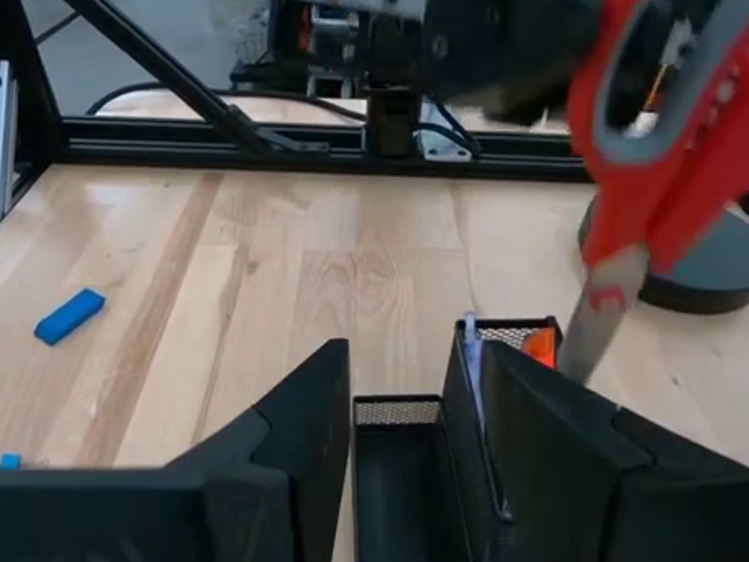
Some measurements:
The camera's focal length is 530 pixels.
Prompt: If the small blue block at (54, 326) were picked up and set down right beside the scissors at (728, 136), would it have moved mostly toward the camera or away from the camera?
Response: Toward the camera

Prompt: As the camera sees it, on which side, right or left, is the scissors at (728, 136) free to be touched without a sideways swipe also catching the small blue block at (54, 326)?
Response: Right

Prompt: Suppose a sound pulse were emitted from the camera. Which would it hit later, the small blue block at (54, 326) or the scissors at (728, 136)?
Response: The small blue block

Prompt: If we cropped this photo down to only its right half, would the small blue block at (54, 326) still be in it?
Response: No

